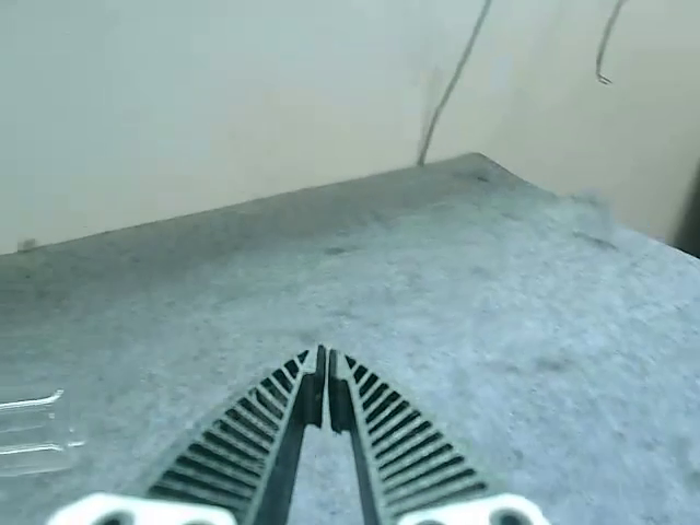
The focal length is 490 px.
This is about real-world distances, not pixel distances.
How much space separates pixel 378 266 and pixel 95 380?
20.9 cm

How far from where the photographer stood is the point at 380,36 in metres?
0.471

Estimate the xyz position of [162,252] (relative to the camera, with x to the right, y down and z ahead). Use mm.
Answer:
(-165, -9, 407)

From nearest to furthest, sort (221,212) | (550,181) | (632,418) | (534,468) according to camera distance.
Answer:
(534,468), (632,418), (221,212), (550,181)

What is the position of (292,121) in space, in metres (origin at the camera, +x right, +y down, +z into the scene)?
(-0.067, -0.135, 0.470)

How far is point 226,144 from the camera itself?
1.477 feet

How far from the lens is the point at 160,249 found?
41.0 centimetres

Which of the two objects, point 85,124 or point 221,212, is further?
point 221,212

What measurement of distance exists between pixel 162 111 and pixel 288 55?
0.119 metres

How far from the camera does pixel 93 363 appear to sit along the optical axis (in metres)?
0.298

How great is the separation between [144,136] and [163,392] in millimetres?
232

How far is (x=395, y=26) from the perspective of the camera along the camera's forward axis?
47.3cm

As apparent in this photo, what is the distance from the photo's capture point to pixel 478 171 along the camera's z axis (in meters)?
0.566

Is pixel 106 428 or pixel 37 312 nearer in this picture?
pixel 106 428

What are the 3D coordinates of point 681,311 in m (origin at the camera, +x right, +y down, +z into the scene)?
(0.224, 0.034, 0.347)

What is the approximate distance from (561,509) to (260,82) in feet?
1.276

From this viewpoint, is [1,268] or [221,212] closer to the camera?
[1,268]

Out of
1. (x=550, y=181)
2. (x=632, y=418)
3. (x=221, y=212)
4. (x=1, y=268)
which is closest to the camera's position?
(x=632, y=418)

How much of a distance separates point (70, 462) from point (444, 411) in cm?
19.0

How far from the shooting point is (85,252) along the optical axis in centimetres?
40.5

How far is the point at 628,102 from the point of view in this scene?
2.291 ft

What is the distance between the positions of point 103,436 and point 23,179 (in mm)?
240

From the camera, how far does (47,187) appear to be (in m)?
0.395
